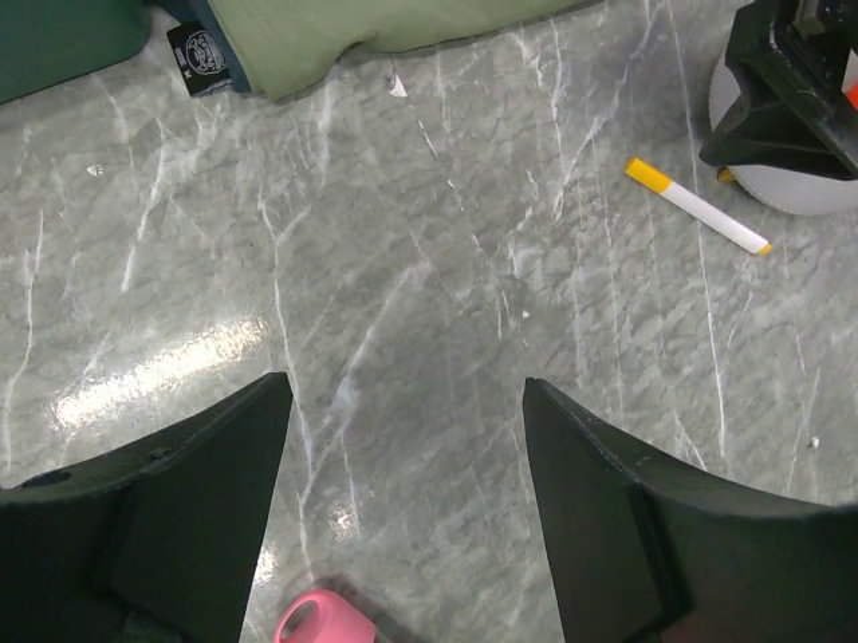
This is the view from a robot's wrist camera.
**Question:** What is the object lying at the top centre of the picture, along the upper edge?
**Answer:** Olive-green fabric item

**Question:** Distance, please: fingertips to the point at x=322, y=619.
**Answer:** 17.5 cm.

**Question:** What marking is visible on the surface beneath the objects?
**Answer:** The grey surface has a marble-like pattern with pale, irregular veins.

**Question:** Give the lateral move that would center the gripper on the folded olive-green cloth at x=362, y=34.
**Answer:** Left: 3.3 cm.

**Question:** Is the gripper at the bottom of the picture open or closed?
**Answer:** It is open.

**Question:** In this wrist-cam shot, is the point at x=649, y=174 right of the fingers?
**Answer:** Yes.

